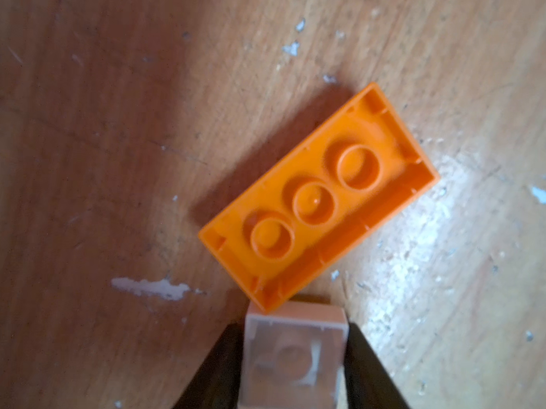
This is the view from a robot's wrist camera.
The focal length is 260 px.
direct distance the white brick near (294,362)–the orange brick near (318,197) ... 0.05 m
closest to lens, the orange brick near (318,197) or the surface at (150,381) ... the orange brick near (318,197)
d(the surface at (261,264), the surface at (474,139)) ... 0.08 m
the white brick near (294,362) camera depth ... 0.08 m
